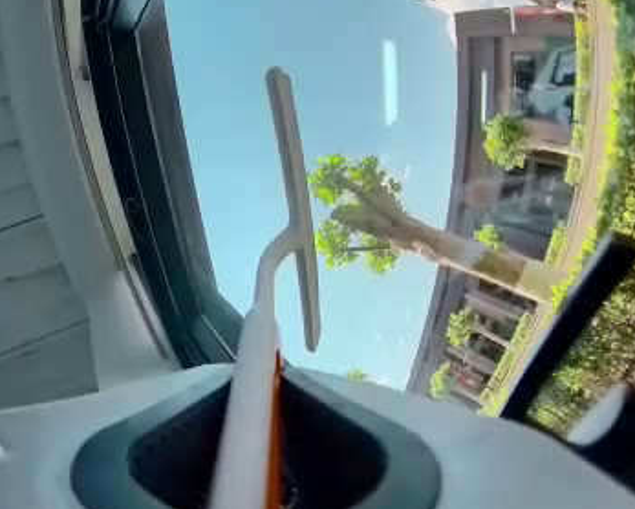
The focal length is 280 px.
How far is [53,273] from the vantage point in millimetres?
1110

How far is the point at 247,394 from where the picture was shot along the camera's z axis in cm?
8.8

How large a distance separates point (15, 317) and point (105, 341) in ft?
3.44

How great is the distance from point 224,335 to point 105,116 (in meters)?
0.58

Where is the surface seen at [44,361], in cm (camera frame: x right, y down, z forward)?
(-163.6, 72.3, 117.5)

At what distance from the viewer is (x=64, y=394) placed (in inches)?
51.82

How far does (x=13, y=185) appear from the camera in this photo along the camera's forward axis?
2.744 feet

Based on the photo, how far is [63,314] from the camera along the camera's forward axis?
1202 mm

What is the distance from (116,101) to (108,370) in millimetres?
697

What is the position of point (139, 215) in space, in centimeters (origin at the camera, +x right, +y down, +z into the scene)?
(-36.5, -7.8, 49.8)

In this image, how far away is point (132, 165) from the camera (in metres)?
0.45

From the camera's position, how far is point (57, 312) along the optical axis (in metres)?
1.18

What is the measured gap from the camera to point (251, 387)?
91 mm

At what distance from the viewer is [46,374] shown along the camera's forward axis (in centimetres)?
119.9

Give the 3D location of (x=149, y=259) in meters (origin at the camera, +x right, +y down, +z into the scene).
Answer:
(-0.374, 0.016, 0.551)
